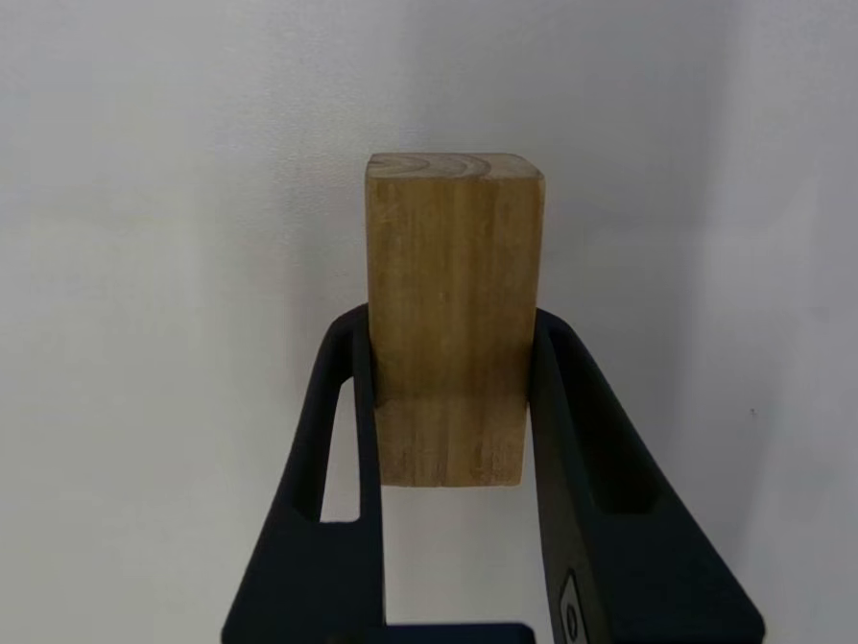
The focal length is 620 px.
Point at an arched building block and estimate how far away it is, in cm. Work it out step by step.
Position in the image: (451, 289)
Edge pixels: (369, 320), (535, 320)
Span in pixels = 535 − 369 = 166 px
Actual span ≈ 2.9 cm
Depth = focal length × actual span / span in pixels = 620 × 2.9 / 166 = 10.8 cm
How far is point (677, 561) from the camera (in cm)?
7.0
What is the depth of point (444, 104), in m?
0.12
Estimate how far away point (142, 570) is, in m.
0.16
